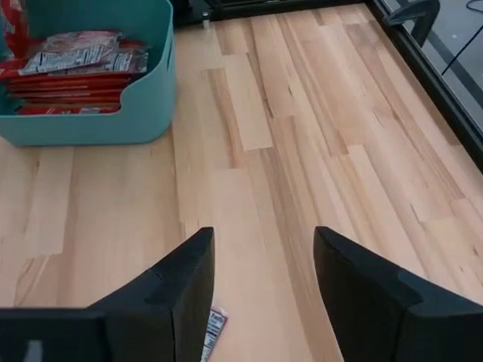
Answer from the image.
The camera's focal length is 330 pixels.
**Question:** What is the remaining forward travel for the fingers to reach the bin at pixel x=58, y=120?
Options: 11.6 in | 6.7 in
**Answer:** 11.6 in

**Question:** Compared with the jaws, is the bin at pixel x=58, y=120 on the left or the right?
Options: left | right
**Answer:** left

